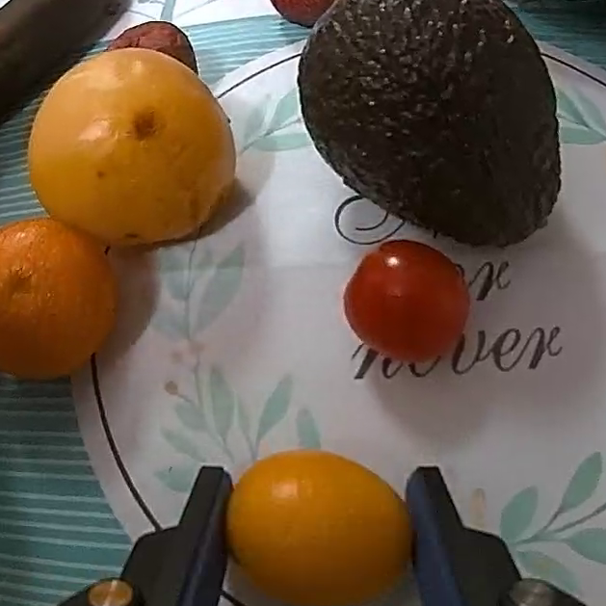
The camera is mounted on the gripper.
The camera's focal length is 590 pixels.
Would a person facing the camera need to reach to their right to get the dark avocado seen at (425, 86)?
[A] yes
[B] no
B

If a printer prints this photo starting from its top edge, which of the dark avocado or the cherry tomato seen at (404, 299) gets printed first?
[A] the dark avocado
[B] the cherry tomato
A

If the dark avocado and the cherry tomato seen at (404, 299) were each packed in a box cut exactly to size, which box would the cherry tomato seen at (404, 299) go into, the bigger box or the smaller box?
[A] the bigger box
[B] the smaller box
B

If this photo were mirrored left to right, would the dark avocado end up on the left half?
[A] yes
[B] no
A

After applying np.flipud to the image, which would appear higher, the cherry tomato seen at (404, 299) or the dark avocado?
[A] the cherry tomato
[B] the dark avocado
A

If someone assumed the cherry tomato seen at (404, 299) was exactly as large as the dark avocado, would they underestimate or overestimate the size of the cherry tomato seen at (404, 299)?
[A] underestimate
[B] overestimate
B

